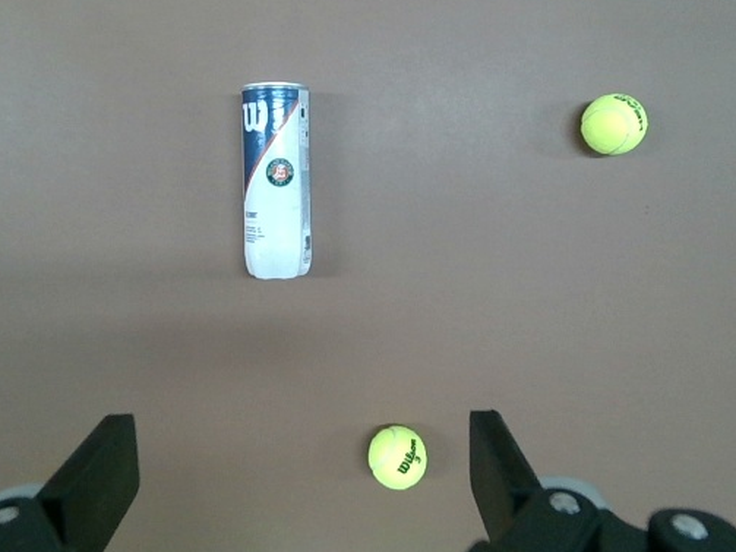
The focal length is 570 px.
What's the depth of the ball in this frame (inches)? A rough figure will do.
25
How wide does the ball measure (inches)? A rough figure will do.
3
